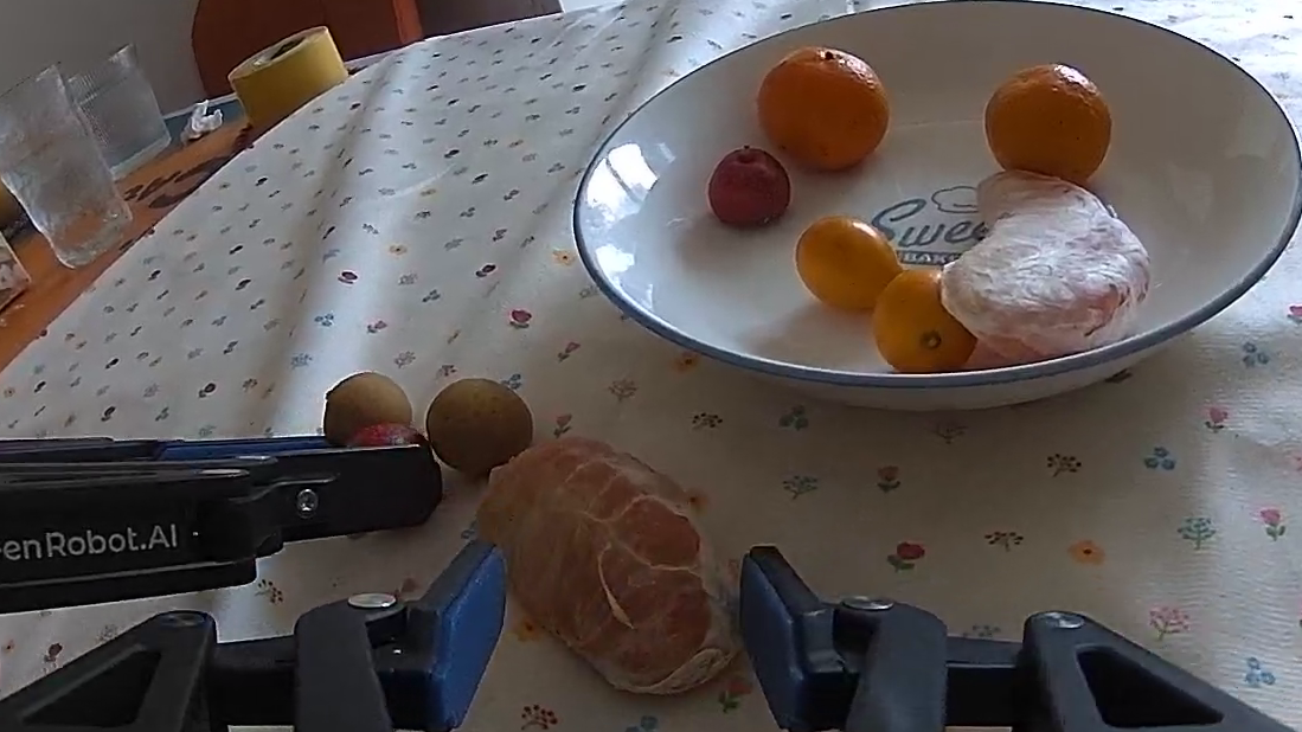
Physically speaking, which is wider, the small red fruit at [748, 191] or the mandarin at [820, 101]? The mandarin.
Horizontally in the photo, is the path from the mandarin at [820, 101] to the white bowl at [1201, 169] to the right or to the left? Right.
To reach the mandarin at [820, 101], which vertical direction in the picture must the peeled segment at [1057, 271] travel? Up.
